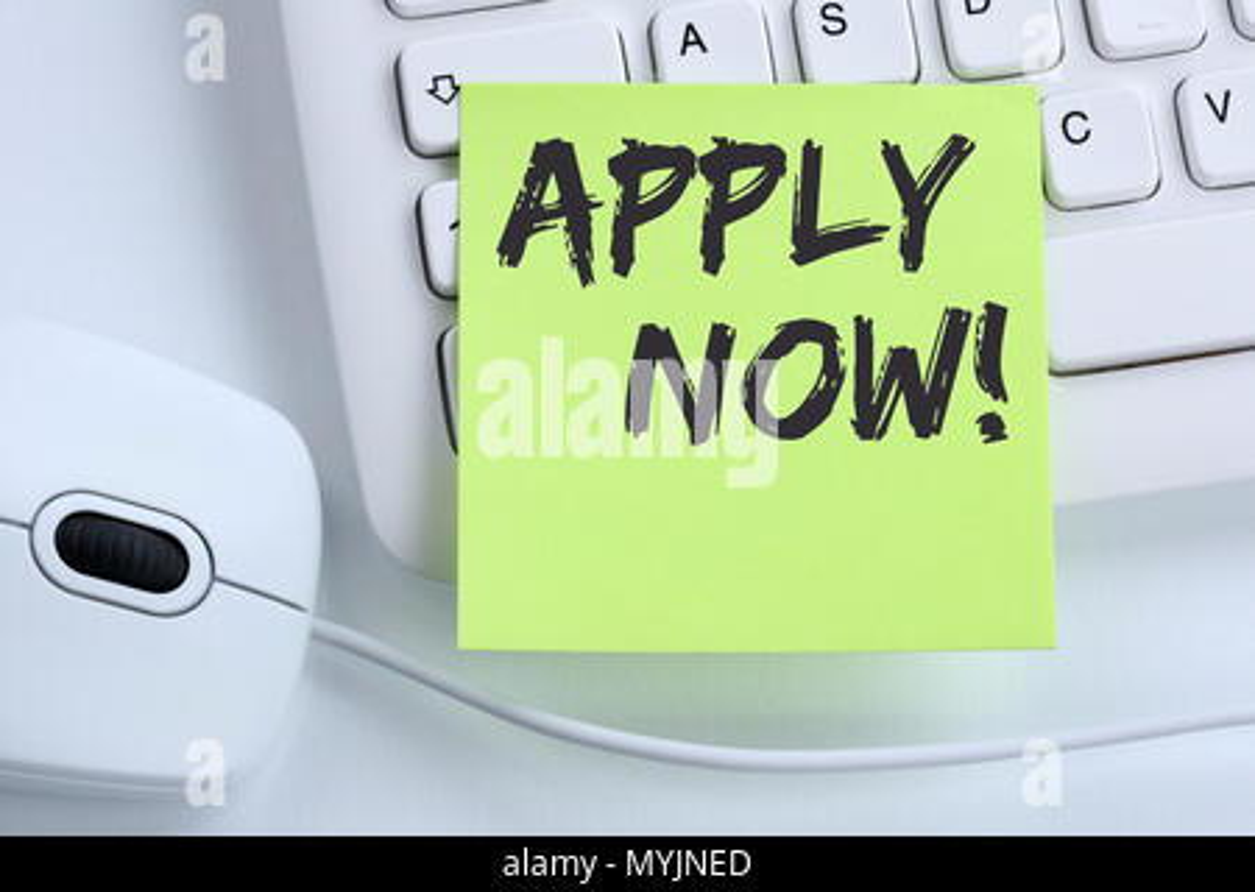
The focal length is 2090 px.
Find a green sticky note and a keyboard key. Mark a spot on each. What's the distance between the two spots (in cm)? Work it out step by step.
Green sticky note: pixel (754, 369), depth ~ 27.1 cm
Keyboard key: pixel (497, 62), depth ~ 26.8 cm
Offset across the image ~ 5.1 cm
Depth offset = 27.1 - 26.8 = 0.3 cm
Distance = sqrt(offset across the image**2 + depth offset**2) = sqrt(5.1**2 + 0.3**2) = 5.1 cm
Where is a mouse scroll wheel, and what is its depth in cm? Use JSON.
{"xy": [121, 553], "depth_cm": 26.0}
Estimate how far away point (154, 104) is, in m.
0.293
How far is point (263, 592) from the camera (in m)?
0.265
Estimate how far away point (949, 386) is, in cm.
27.2
